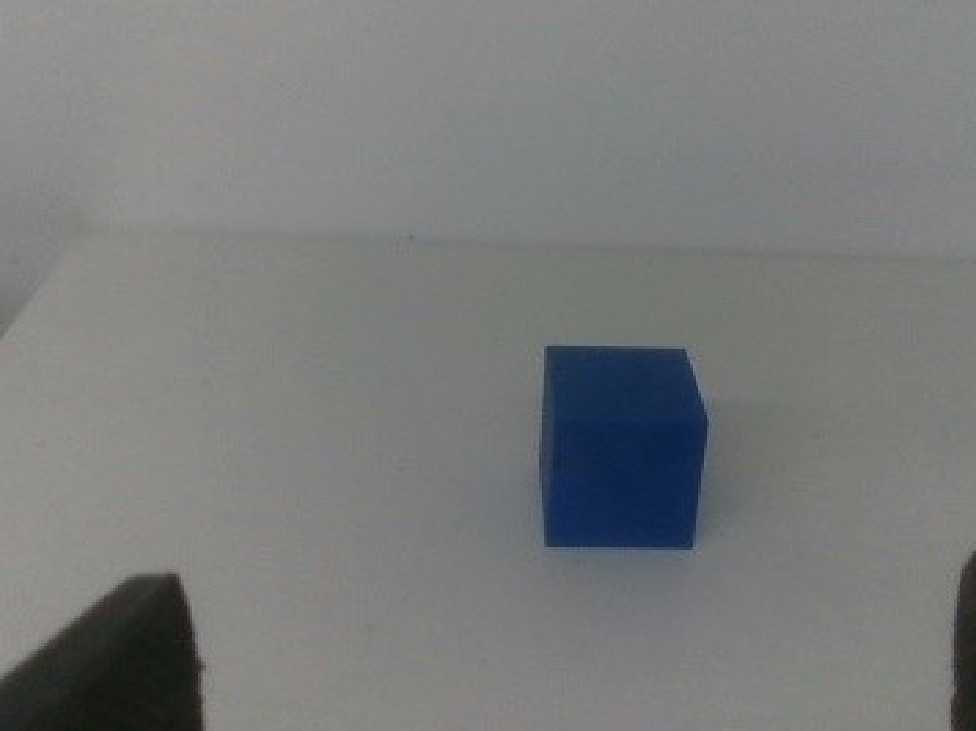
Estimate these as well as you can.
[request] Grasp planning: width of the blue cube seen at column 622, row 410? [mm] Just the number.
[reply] 50
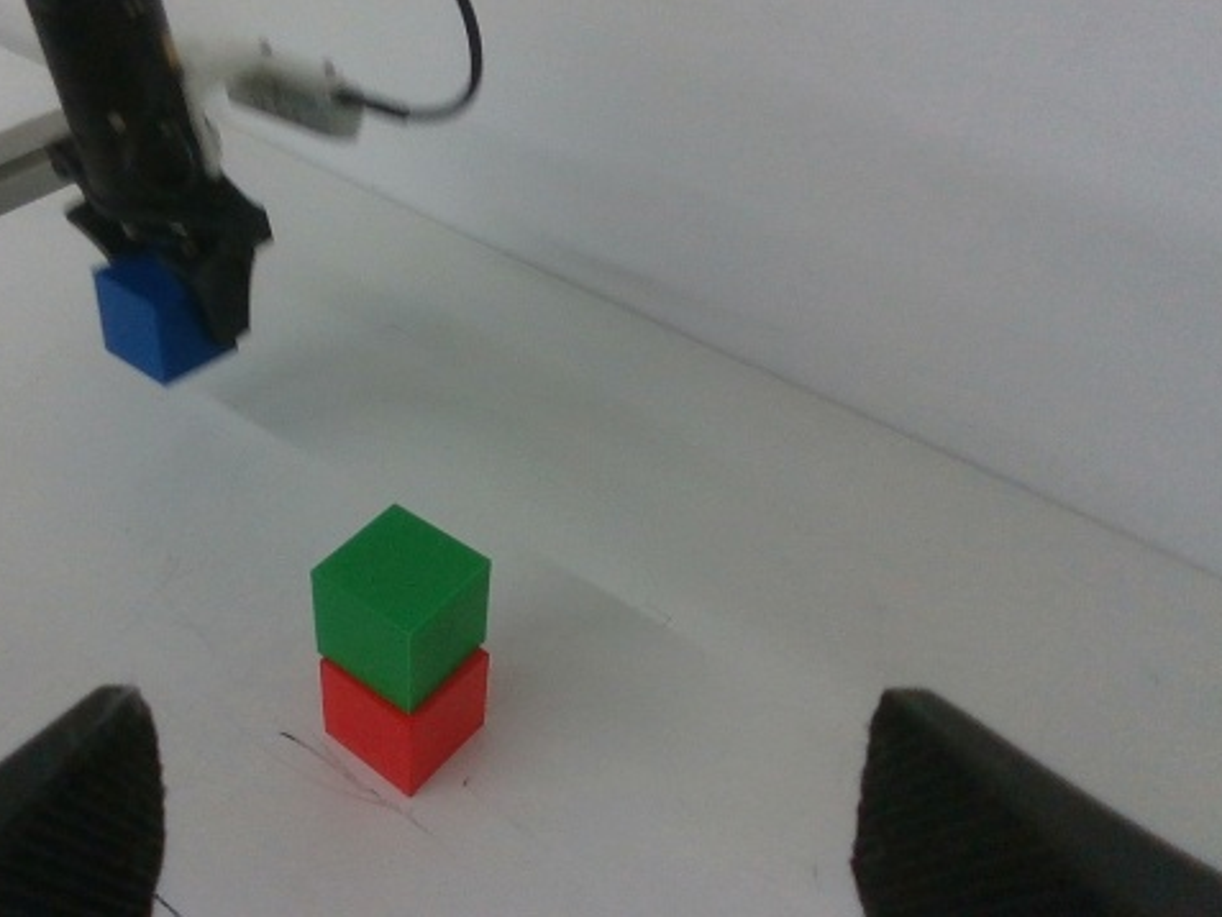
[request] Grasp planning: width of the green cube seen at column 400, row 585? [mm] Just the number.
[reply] 71
